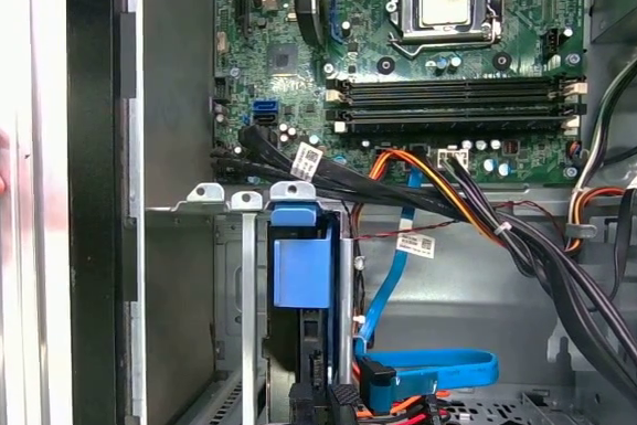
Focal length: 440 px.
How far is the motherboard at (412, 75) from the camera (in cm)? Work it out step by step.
Physical span ≈ 24.3 cm
Edge pixels: (215, 75), (582, 75)
Span in the image = 582 - 215 = 367 px
Distance from the camera = focal length · physical span / span in the image = 440 · 24.3 / 367 = 29.1 cm
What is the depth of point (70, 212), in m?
0.162
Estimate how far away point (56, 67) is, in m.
0.354
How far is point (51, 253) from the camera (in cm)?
35.9
